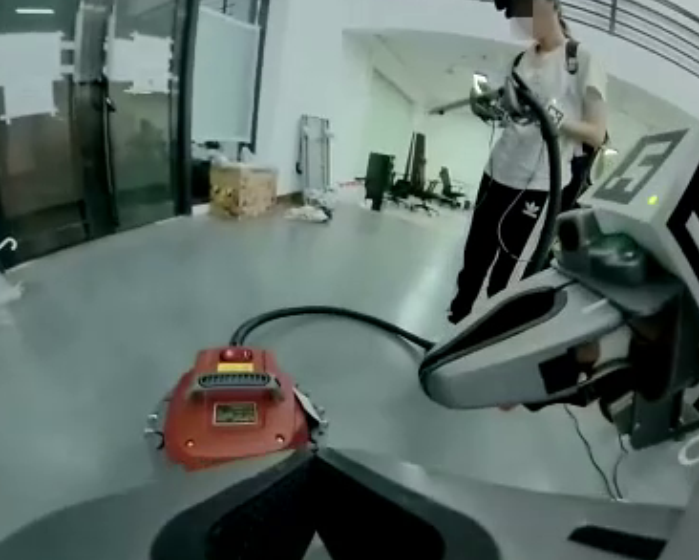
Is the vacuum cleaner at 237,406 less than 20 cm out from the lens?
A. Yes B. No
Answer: B
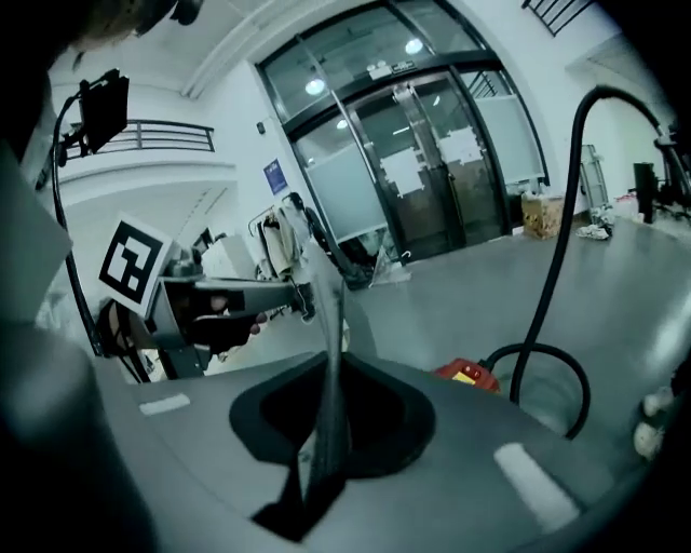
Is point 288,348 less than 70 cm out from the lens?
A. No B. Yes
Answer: A
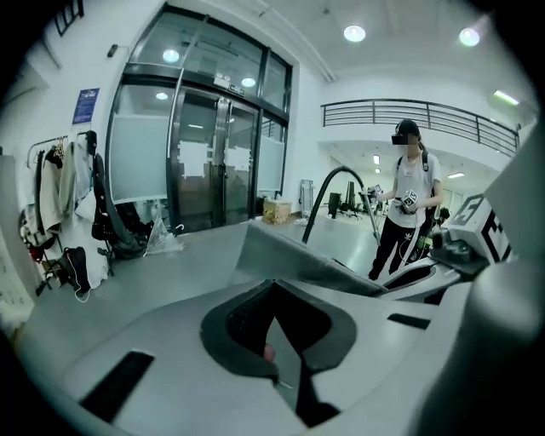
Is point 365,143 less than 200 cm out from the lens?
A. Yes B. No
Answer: B
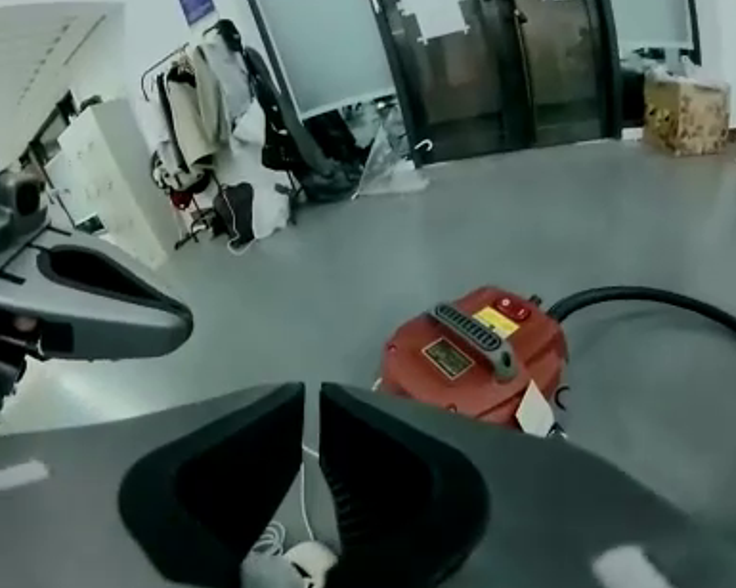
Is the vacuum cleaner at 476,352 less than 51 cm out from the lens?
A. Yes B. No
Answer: A
